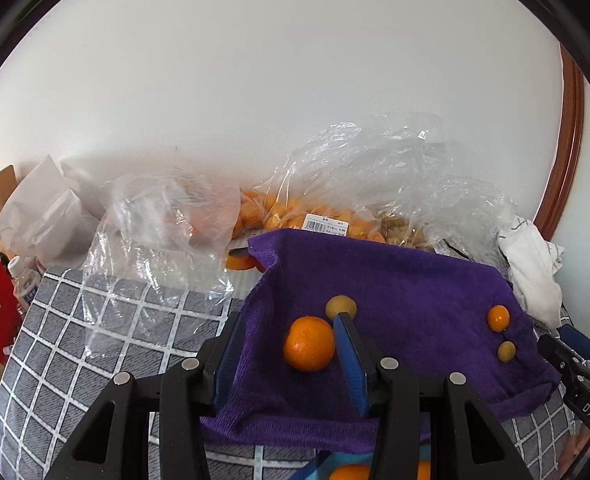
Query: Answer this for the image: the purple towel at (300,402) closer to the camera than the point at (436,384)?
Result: nope
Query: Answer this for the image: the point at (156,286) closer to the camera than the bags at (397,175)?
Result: yep
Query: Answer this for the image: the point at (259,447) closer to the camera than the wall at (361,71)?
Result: yep
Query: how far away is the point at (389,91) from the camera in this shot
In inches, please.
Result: Roughly 11.7 inches from the viewpoint.
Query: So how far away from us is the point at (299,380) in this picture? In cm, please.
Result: It's about 15.7 centimeters away.
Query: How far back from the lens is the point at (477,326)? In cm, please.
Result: Looks like 21.4 centimeters.
